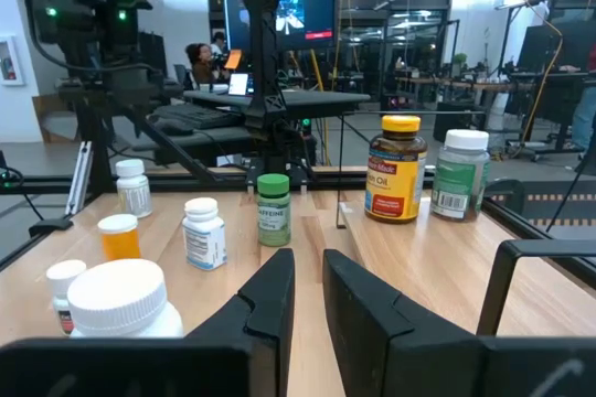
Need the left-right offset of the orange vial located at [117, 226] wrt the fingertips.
Probably 20.3 centimetres left.
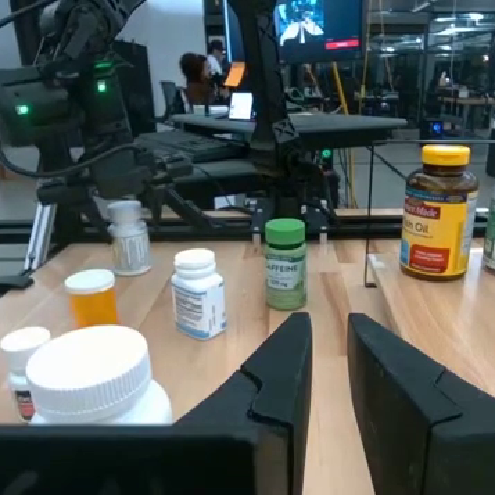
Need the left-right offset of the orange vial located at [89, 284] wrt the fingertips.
Probably 20.3 centimetres left.
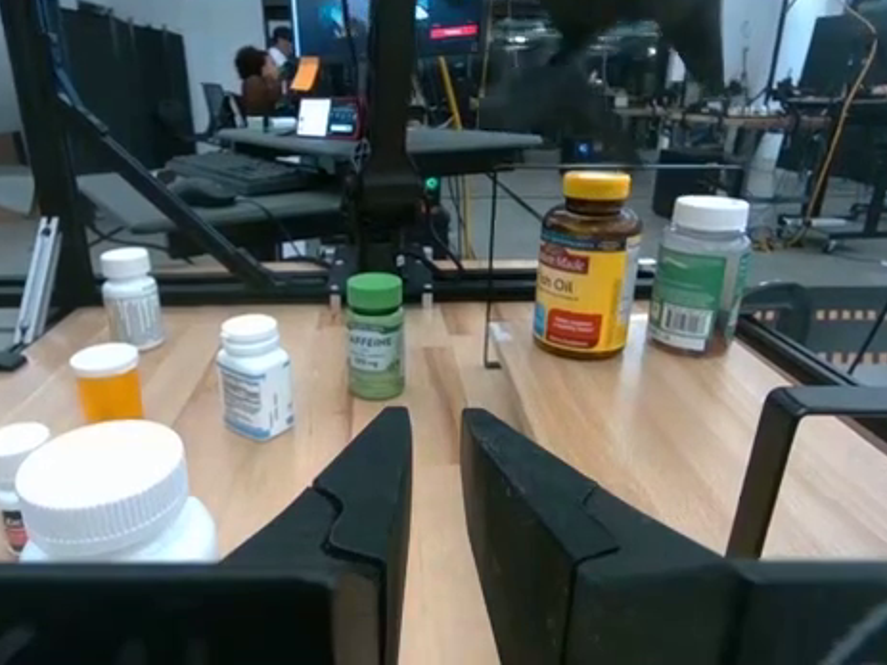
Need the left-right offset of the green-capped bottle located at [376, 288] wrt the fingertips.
Probably 1.6 centimetres left.
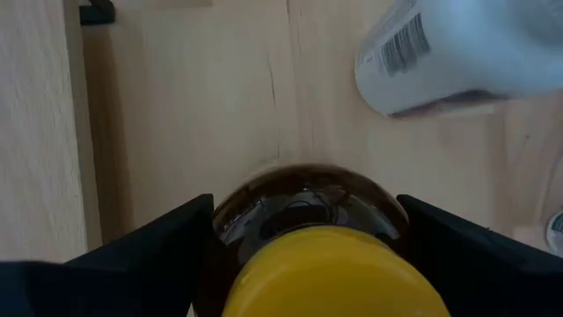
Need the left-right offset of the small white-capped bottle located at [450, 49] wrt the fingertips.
Probably 4.7 centimetres right.
